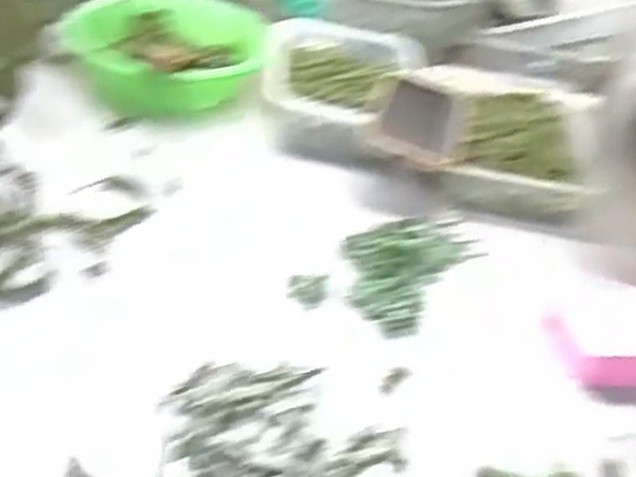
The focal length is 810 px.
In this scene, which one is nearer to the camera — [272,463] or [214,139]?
[272,463]

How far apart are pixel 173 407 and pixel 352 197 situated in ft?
1.00

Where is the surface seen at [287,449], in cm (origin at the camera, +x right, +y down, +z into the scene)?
(-1.8, 12.2, 46.5)

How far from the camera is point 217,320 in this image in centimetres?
55.5

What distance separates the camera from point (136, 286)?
22.36 inches

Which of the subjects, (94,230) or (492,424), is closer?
(492,424)

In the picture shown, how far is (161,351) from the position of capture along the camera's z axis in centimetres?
51.9

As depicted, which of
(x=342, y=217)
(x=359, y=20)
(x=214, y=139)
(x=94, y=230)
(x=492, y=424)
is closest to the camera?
(x=492, y=424)

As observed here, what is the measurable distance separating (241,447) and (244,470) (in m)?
0.02

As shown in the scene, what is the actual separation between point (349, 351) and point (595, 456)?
164 millimetres

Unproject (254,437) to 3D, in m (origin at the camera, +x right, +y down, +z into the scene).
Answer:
(-0.037, 0.117, 0.469)

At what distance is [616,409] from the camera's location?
1.836ft

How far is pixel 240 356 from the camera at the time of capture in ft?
1.73

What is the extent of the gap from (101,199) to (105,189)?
1.5cm

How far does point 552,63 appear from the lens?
964 mm

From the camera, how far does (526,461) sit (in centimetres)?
50.1

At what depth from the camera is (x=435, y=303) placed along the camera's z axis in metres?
0.62

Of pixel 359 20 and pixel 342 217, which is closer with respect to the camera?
pixel 342 217

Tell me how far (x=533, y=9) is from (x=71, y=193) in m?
0.64

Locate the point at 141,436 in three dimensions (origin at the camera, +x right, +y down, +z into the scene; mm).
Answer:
(-102, 114, 457)

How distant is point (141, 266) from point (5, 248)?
0.318ft

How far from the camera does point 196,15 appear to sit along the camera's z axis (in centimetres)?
85.4

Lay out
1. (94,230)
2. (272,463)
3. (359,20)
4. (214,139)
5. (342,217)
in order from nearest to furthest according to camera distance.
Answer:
(272,463), (94,230), (342,217), (214,139), (359,20)
